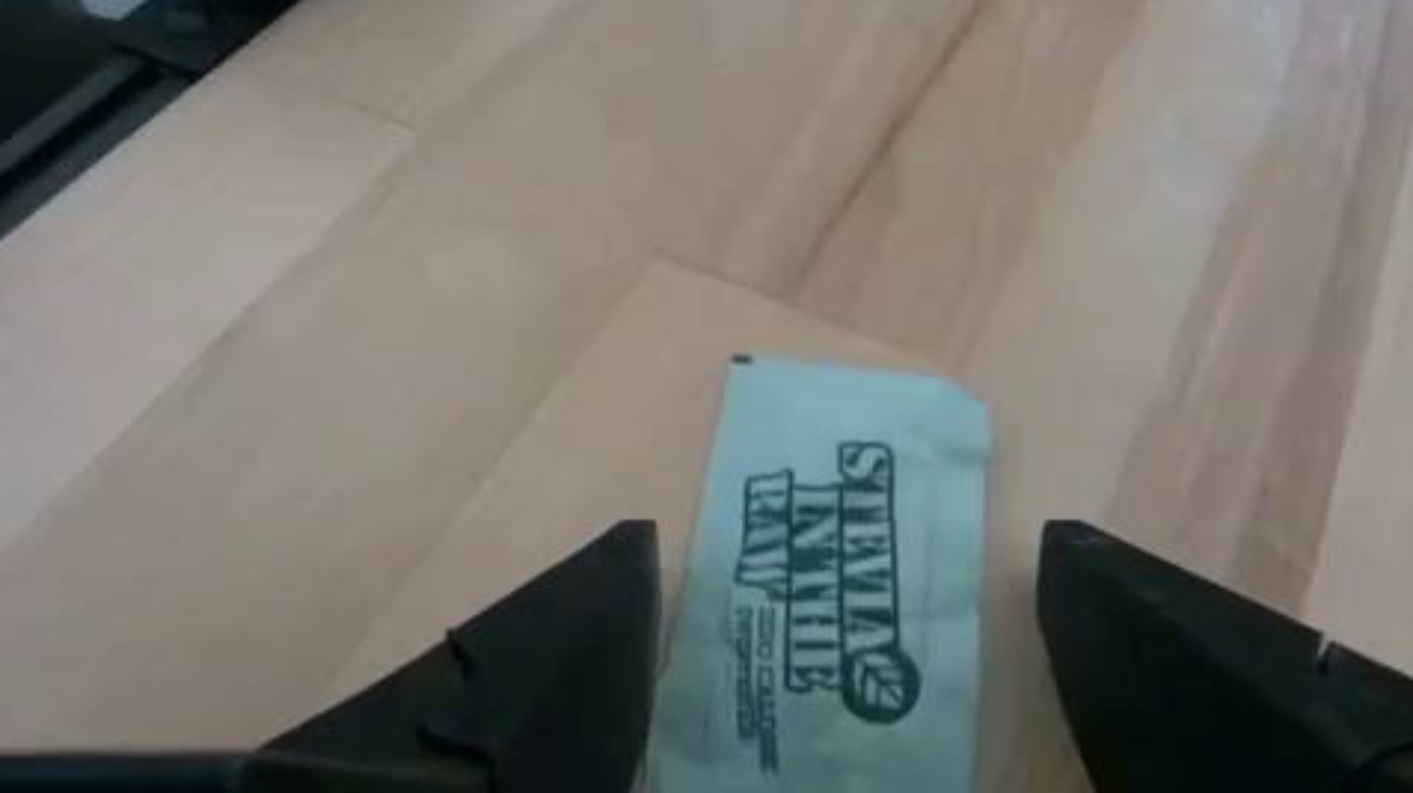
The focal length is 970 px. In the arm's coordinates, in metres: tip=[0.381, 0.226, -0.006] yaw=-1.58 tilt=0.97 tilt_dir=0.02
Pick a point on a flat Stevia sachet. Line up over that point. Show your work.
Flat Stevia sachet: pixel (823, 625)
Going straight down, the gripper lands at: (843, 569)
Error right in the picture ≈ -0.002 m
Error up in the picture ≈ -0.007 m
Picture right, in the arm's axes = (cos(yaw), sin(yaw)) = (cos(-1.58), sin(-1.58)) = (-0.009, -1.000)
Picture up, in the arm's axes = (-sin(yaw), cos(yaw)) = (1.000, -0.009)
Move = error right × picture right + error up × picture up = -0.002 × (-0.009, -1.000) + (-0.007) × (1.000, -0.009) = (-0.007, 0.002) m
New position = tip + move = (0.381, 0.226) + (-0.007, 0.002) = (0.374, 0.228) m
Distance to move = √((-0.007)² + 0.002²) = 0.007 m
Lined up before the move (within 0.02 m)? 0.007 < 0.02, so yes
